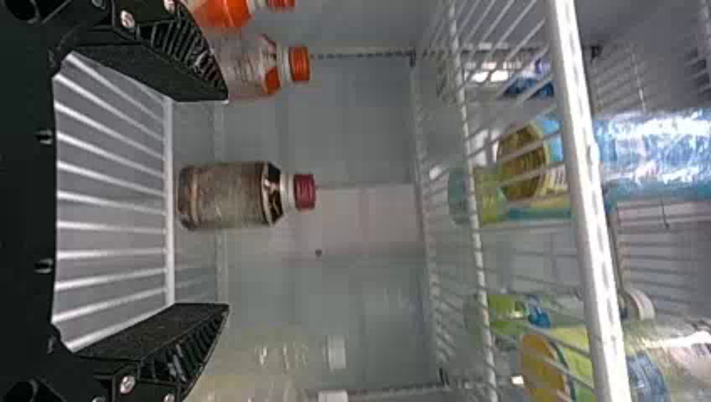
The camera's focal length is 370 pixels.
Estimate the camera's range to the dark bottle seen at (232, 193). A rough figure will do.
336 mm.
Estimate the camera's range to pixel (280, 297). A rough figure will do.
503 mm.
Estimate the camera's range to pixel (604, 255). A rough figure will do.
177 mm.
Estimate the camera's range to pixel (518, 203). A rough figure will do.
252 mm.
